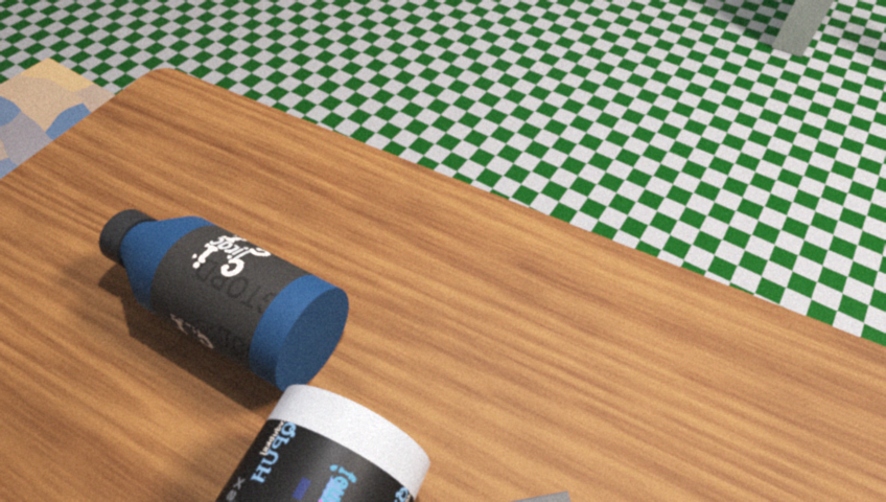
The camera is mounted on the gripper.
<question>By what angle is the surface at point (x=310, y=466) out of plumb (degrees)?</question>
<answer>88 degrees</answer>
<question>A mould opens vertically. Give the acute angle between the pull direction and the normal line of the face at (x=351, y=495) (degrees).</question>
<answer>31 degrees</answer>
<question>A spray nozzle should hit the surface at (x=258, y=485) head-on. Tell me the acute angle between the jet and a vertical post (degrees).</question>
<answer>21 degrees</answer>
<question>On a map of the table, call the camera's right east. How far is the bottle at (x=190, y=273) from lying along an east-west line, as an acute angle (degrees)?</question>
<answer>30 degrees</answer>
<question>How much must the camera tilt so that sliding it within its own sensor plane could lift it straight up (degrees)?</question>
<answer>53 degrees</answer>
